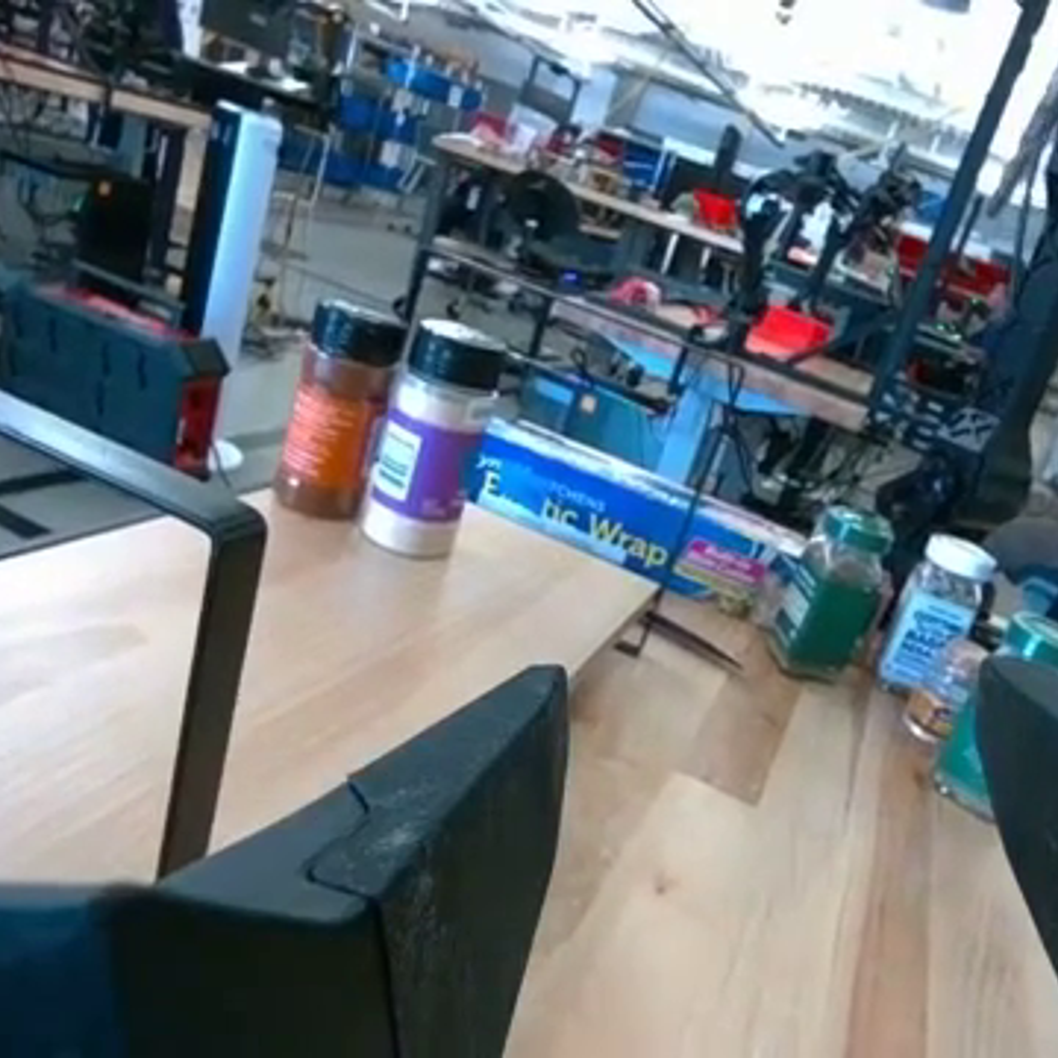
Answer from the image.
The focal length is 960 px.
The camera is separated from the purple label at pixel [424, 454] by eighteen inches.
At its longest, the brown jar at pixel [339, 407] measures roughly four inches.
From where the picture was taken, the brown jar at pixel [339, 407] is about eighteen inches away.
